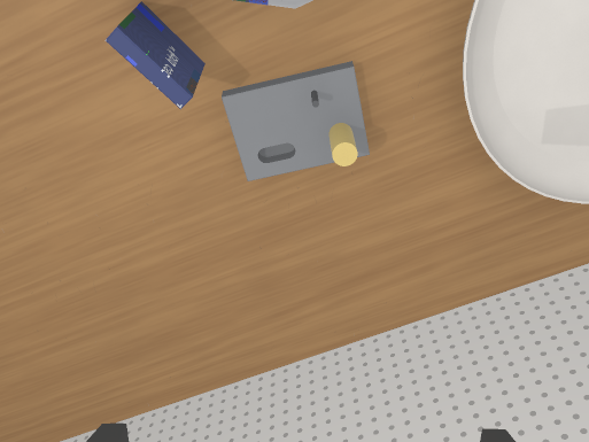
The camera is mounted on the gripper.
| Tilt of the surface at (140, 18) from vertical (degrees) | 0 |
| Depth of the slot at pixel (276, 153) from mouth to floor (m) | 0.010 |
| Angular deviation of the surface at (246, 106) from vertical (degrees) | 90 |
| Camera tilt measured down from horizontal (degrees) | 60 |
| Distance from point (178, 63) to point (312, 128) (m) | 0.091 |
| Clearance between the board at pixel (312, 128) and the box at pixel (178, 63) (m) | 0.019 |
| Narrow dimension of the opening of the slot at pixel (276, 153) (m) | 0.011 |
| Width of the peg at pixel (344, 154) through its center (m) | 0.015 |
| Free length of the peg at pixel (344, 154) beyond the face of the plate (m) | 0.032 |
